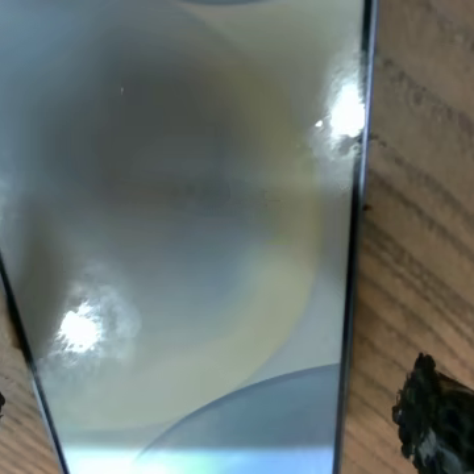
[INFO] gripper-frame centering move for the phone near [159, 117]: Left by 0.01 meters / up by 0.06 meters.
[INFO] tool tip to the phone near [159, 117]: 0.06 meters.
